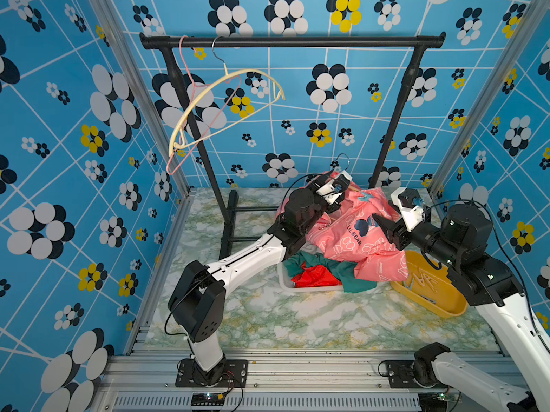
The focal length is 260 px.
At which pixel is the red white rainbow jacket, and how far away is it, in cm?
(316, 276), 84.3 cm
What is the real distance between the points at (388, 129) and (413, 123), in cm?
33.2
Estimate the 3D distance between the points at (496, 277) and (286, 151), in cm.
85.5
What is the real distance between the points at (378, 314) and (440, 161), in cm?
73.1
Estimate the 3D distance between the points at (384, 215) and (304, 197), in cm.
19.9
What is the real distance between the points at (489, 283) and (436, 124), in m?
0.78
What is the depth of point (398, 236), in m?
0.55
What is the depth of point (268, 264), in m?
0.57
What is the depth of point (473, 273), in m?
0.44
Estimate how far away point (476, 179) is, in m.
0.98
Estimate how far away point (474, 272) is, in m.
0.45
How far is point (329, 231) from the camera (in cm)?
77.6
